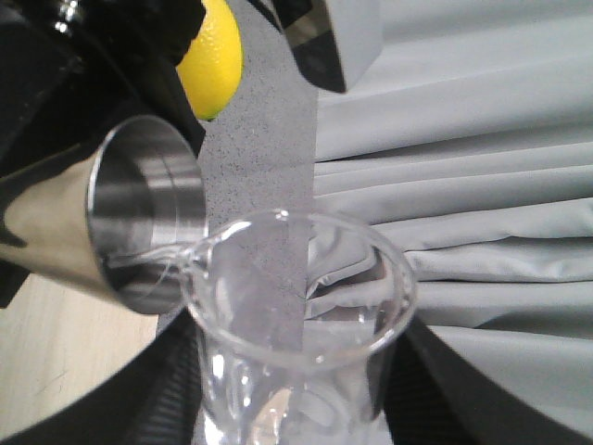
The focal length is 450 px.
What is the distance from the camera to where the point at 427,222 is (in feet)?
1.920

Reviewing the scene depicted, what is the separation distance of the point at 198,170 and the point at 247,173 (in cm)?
35.5

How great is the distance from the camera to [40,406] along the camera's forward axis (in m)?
0.220

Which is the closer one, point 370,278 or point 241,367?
point 241,367

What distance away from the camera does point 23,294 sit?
216 mm

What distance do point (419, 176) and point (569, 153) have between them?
6.77 inches

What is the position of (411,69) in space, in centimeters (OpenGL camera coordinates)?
(16.7, 21.2, -67.9)

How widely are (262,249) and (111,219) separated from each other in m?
0.039

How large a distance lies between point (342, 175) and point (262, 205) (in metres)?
0.183

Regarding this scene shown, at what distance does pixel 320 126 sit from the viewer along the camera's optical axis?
2.279 ft

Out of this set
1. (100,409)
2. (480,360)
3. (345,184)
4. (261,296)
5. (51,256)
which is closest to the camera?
(100,409)

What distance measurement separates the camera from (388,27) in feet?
2.319

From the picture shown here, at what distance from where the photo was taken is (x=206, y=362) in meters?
0.104

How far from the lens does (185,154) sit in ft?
0.397

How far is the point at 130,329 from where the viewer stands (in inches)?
11.01

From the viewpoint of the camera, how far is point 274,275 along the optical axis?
0.121 meters

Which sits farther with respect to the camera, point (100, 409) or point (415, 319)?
point (415, 319)

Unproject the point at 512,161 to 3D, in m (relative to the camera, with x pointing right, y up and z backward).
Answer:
(0.261, 0.062, -0.559)

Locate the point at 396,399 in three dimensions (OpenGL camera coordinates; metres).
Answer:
(0.021, -0.041, -0.101)

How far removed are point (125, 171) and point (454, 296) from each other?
0.487 meters

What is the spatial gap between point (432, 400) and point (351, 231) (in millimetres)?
45

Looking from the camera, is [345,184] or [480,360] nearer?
[480,360]

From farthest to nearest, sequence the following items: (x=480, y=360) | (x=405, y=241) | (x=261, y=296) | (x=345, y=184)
1. (x=345, y=184)
2. (x=405, y=241)
3. (x=480, y=360)
4. (x=261, y=296)
